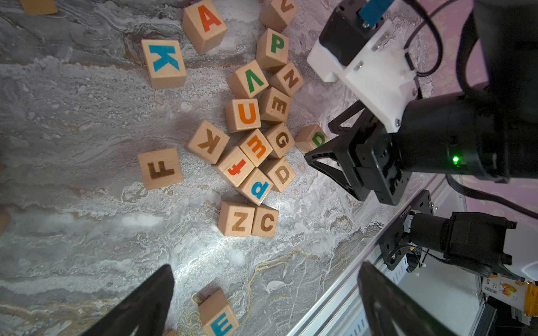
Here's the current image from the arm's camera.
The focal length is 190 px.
1. If the end effector travels 200 mm straight along where it's pointed, does it stop short of the block seen at (208, 142)? (Y/N)
N
2. Where does the block seen at (208, 142) lie vertically with respect to the gripper's line of approach, according to the wrist camera in millimeters? Digits only. Use signs: + is up.
24
3. Could you tell me how far to the left or right the block seen at (208, 142) is from the fingers in millimeters? Digits only. Use signs: + is right.
-56
